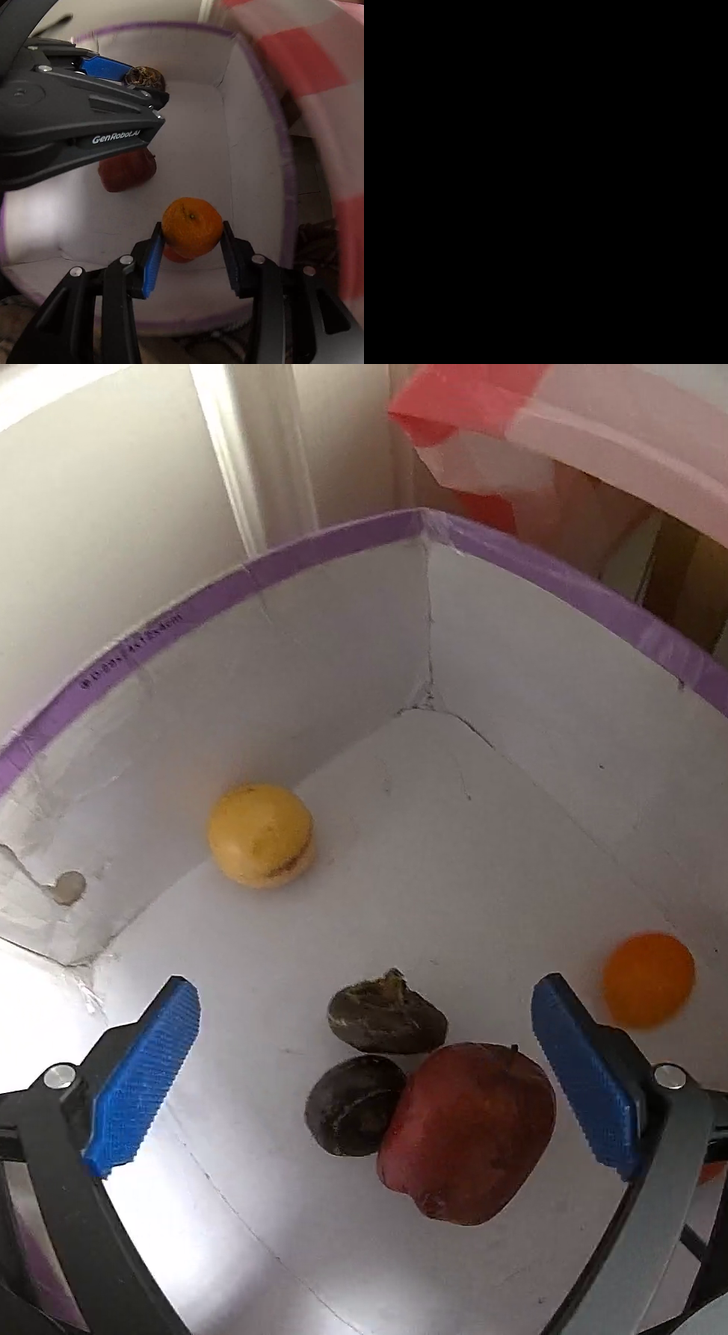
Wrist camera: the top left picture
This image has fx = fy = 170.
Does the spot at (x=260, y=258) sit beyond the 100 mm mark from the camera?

nope

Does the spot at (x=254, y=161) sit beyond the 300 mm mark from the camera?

nope

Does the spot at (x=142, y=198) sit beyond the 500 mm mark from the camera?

nope

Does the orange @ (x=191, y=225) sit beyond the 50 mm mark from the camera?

yep

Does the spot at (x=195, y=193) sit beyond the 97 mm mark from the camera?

yep

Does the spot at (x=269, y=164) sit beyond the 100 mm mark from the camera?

yep

